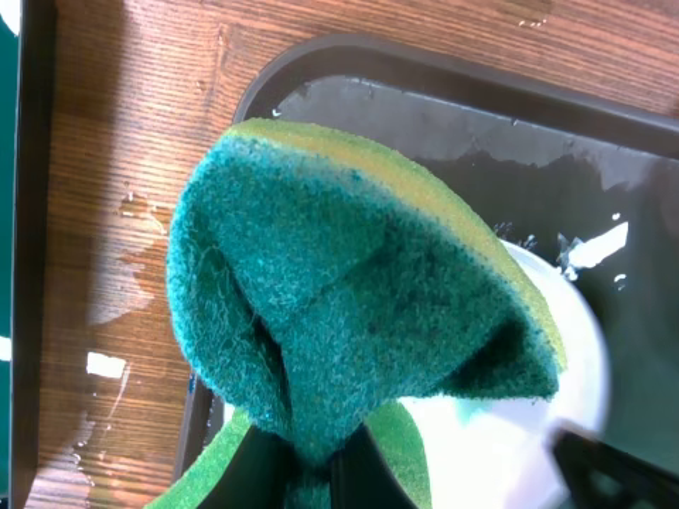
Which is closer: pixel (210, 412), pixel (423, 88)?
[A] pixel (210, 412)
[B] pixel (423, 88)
[B] pixel (423, 88)

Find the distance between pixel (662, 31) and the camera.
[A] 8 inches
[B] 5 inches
[A] 8 inches

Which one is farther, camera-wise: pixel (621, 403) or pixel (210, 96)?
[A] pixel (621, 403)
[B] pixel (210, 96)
[A] pixel (621, 403)

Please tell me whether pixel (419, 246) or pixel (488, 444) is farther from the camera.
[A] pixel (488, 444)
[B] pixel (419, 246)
[A] pixel (488, 444)

